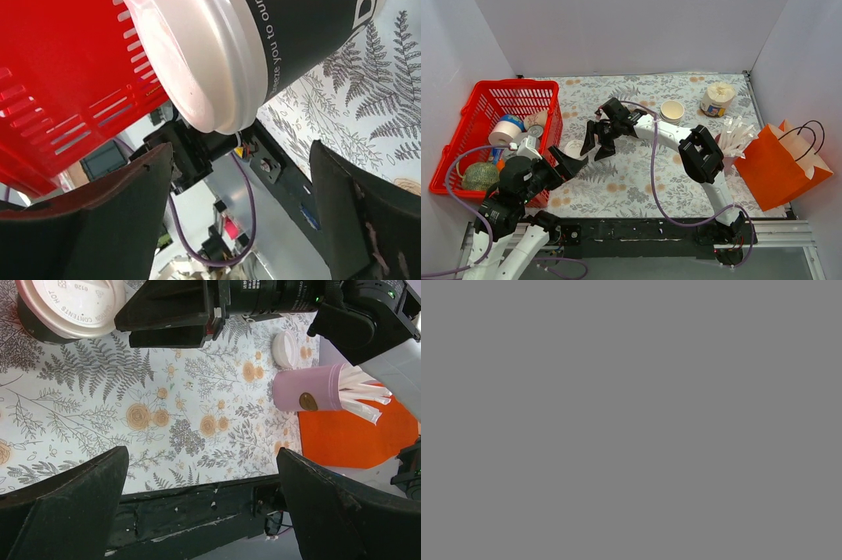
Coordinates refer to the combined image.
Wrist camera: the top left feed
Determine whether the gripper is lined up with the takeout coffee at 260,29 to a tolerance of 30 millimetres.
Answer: nope
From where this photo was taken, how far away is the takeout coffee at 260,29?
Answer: 110 millimetres
